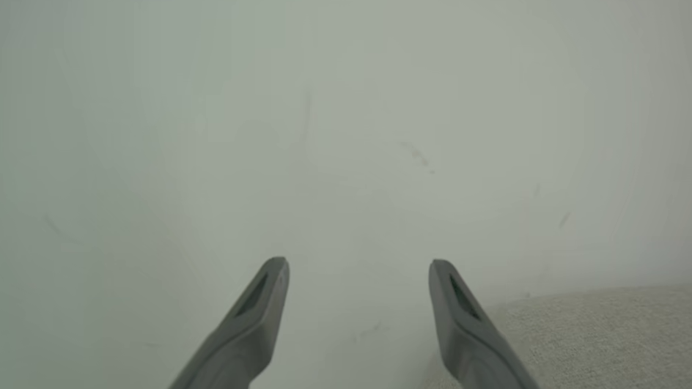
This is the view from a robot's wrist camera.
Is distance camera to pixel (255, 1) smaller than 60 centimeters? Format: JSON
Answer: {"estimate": true}
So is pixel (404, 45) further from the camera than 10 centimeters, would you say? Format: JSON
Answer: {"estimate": true}
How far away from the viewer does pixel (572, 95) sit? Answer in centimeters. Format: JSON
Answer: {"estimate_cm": 34}
